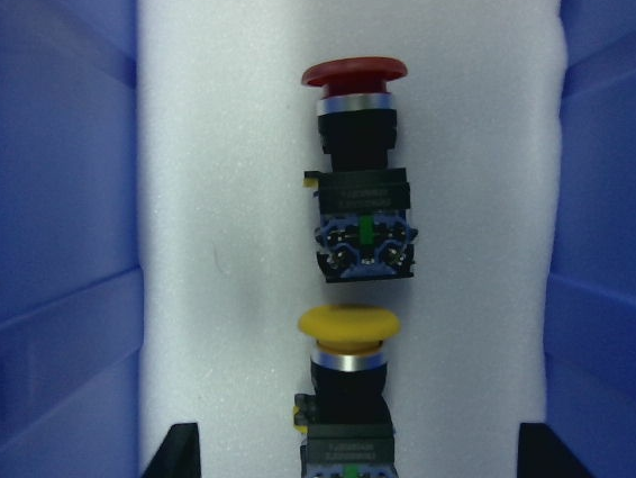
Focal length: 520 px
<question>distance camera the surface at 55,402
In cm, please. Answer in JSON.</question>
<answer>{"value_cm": 16.0}</answer>
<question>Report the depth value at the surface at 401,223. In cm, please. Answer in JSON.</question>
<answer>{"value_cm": 17.8}</answer>
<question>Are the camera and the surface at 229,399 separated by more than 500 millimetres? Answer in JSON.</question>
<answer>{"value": false}</answer>
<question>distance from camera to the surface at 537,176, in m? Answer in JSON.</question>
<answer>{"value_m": 0.210}</answer>
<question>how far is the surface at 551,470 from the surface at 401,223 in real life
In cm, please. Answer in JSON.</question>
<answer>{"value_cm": 8.6}</answer>
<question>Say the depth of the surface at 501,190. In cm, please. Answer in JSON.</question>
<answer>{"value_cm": 21.1}</answer>
